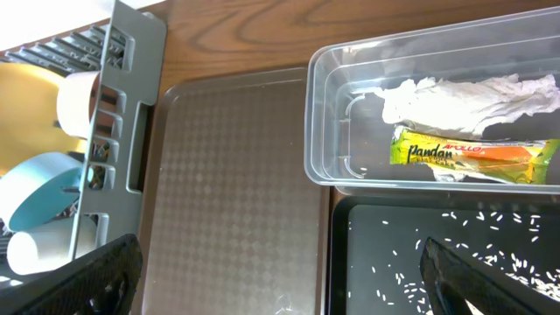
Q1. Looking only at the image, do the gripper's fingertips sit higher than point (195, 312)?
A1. yes

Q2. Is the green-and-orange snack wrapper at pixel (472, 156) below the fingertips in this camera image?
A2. no

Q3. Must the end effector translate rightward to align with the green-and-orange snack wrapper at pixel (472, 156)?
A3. yes

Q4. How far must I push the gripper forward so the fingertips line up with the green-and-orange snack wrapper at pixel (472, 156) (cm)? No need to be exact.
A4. 18cm

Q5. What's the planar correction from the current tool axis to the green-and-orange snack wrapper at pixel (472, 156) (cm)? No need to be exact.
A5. 19cm right; 4cm down

